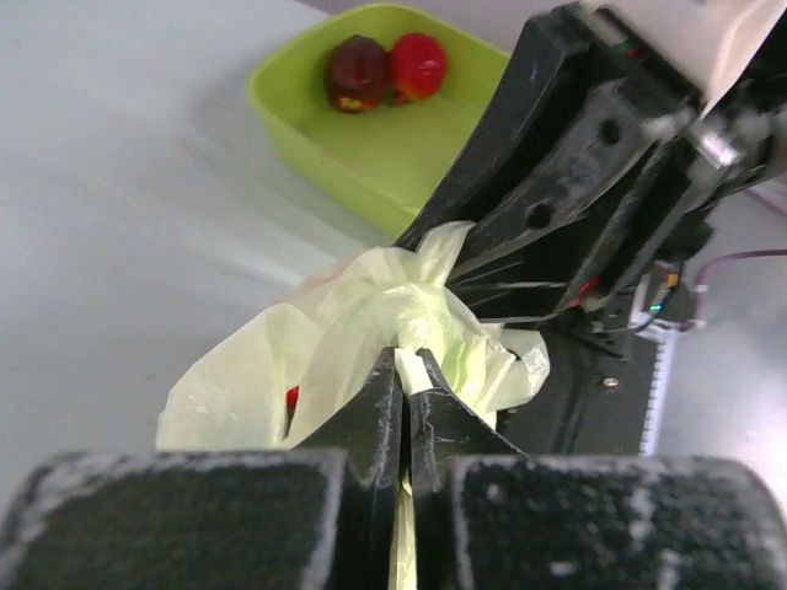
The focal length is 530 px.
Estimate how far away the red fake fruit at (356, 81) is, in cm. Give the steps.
Physical span ≈ 8.3 cm
Edge pixels: (356, 36), (356, 112)
Span in the image = 112 - 36 = 76 px
Distance = focal length * physical span / span in the image = 530 * 8.3 / 76 = 57.9 cm
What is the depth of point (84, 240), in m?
0.481
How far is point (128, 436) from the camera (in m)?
0.397
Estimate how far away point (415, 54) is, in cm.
60.8
